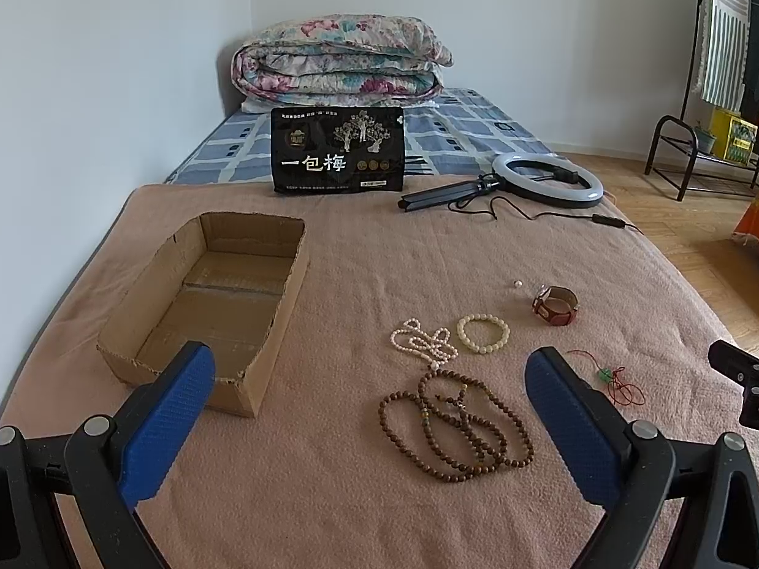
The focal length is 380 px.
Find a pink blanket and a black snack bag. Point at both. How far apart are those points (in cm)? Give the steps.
Pink blanket: pixel (267, 510), depth ~ 23.7 cm
Black snack bag: pixel (325, 150), depth ~ 64.8 cm
Difference across the image ~ 37.2 cm
Depth difference = 64.8 - 23.7 = 41.1 cm
Straight-line distance = sqrt(difference across the image**2 + depth difference**2) = sqrt(37.2**2 + 41.1**2) = 55.4 cm
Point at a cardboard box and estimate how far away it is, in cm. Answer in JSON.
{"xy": [223, 282], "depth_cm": 46.0}
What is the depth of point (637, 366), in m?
0.34
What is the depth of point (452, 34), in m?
1.54
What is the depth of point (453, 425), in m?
0.31
